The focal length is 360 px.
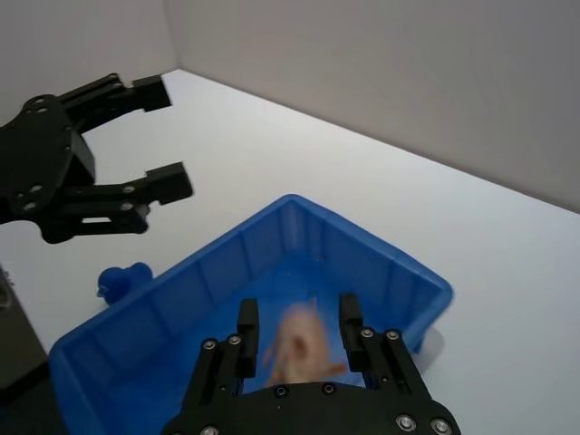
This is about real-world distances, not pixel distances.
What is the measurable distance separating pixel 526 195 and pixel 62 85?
2.745ft

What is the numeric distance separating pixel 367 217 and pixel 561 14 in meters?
0.270

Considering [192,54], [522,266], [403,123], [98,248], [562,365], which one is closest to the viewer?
[562,365]

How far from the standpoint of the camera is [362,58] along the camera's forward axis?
0.514 metres

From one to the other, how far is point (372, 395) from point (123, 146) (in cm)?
59.9

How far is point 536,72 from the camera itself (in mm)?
376

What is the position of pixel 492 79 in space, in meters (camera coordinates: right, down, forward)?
(0.238, -0.161, 0.410)

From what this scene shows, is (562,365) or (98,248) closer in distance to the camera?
(562,365)

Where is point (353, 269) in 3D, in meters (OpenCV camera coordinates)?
(0.062, 0.048, 0.334)

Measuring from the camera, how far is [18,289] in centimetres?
38.3

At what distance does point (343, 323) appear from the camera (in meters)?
0.155

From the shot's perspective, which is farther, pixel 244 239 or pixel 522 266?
pixel 522 266

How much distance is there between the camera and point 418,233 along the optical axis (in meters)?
0.404

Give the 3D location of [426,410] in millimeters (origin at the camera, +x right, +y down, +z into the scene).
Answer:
(40, 56, 102)

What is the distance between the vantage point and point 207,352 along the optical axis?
0.455 ft

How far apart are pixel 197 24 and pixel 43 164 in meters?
0.690

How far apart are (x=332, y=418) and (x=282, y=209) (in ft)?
0.849

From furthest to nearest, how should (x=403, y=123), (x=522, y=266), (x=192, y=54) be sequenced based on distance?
1. (x=192, y=54)
2. (x=403, y=123)
3. (x=522, y=266)

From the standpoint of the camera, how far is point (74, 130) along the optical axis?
0.623 feet

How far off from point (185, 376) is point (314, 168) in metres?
0.324

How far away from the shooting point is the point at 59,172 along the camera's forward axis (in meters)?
0.169

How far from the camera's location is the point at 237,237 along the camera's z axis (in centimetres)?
32.2

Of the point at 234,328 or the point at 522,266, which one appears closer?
the point at 234,328
